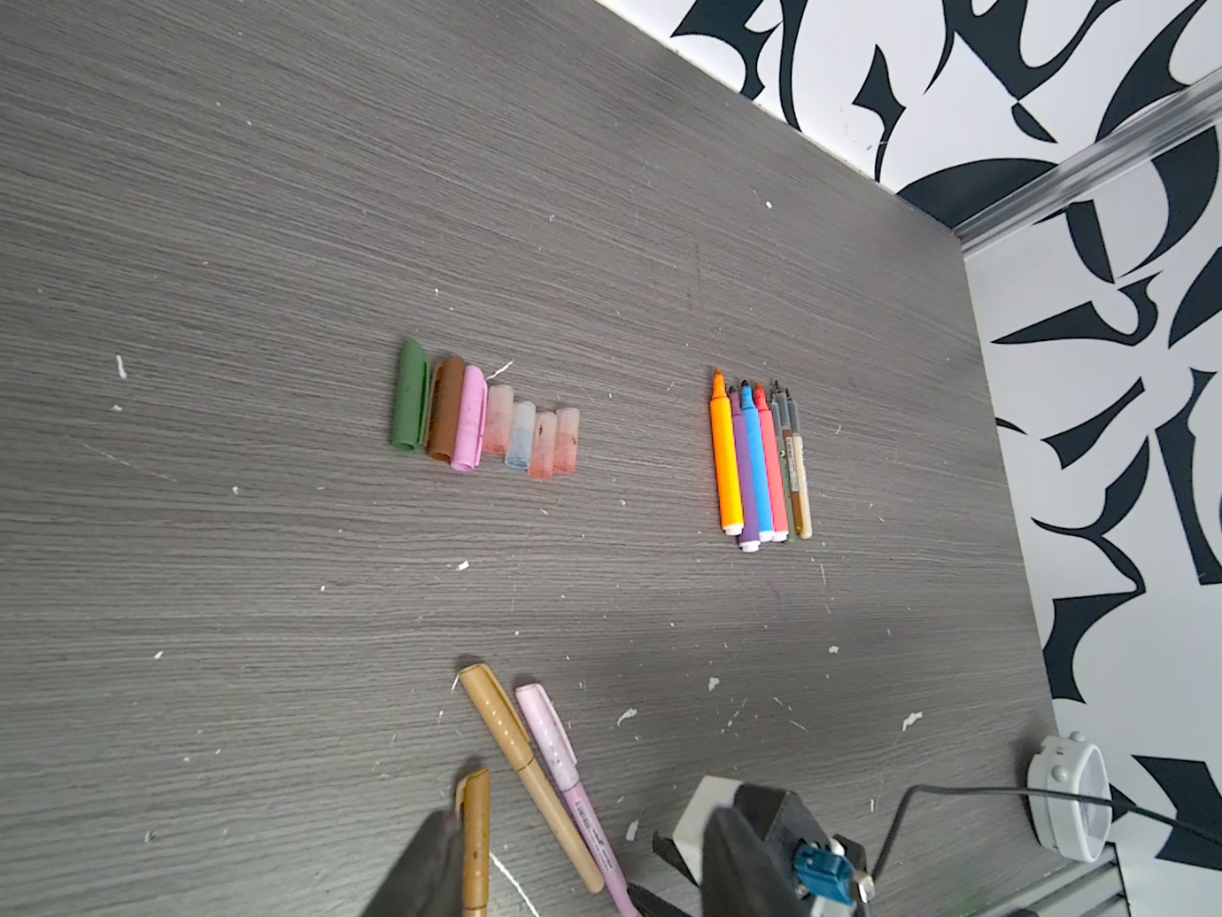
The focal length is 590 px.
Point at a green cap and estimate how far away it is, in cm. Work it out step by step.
Pixel: (412, 407)
Edges: (407, 449), (419, 343)
Size in the image = √((419 - 407)² + (449 - 343)²) = 107 px
Real size ≈ 5.8 cm
Distance from the camera = focal length · real size / size in the image = 590 · 5.8 / 107 = 32.0 cm
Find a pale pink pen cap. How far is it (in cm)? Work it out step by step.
Pixel: (471, 415)
Edges: (464, 471), (479, 369)
Size in the image = √((479 - 464)² + (471 - 369)²) = 103 px
Real size ≈ 5.9 cm
Distance from the camera = focal length · real size / size in the image = 590 · 5.9 / 103 = 33.8 cm
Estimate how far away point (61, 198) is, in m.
0.27
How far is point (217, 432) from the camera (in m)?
0.28
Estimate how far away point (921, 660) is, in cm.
54.9
